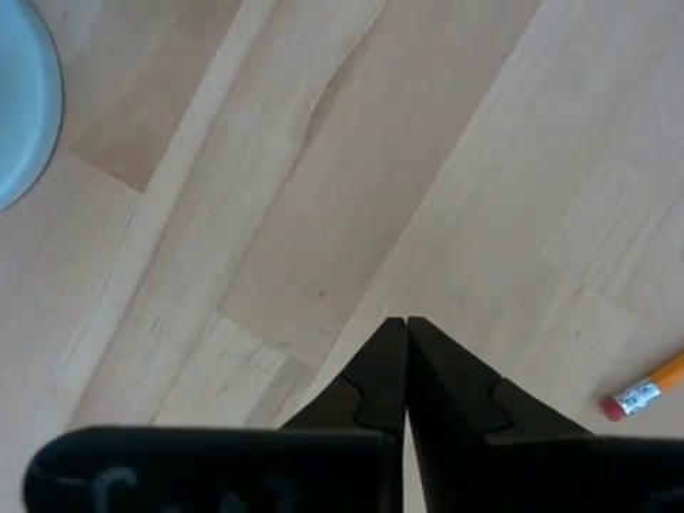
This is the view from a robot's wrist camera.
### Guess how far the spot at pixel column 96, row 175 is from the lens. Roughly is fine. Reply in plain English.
The spot at pixel column 96, row 175 sits 18 centimetres from the camera.

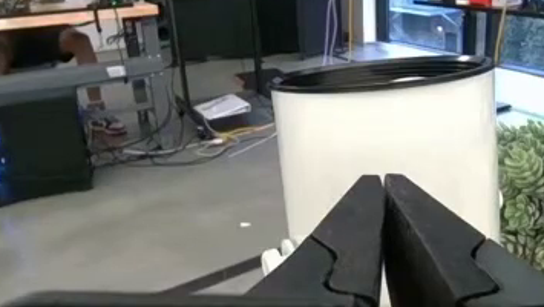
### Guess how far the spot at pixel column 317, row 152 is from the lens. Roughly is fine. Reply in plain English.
The spot at pixel column 317, row 152 sits 20 centimetres from the camera.

